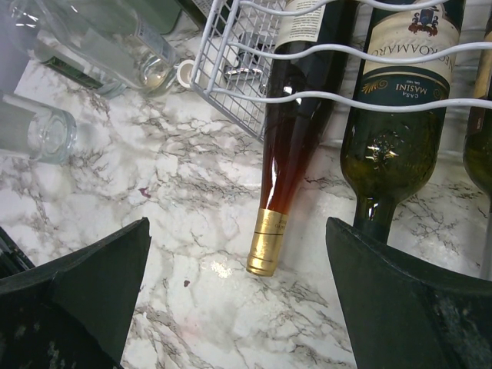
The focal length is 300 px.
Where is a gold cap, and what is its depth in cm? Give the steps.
Pixel: (270, 222)
Endpoints: (259, 275), (273, 211)
Span in the image = sqrt((273 - 259)^2 + (275 - 211)^2) = 66 px
Physical span ≈ 6.1 cm
Depth = focal length * physical span / span in the image = 300 * 6.1 / 66 = 27.7 cm
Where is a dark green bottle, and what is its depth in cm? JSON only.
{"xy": [477, 154], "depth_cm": 21.8}
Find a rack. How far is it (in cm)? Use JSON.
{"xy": [231, 68], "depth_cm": 37.9}
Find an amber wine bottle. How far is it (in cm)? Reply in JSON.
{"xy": [296, 123], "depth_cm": 27.7}
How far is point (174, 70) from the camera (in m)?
0.445
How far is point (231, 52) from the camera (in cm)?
41.6
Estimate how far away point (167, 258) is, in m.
0.389
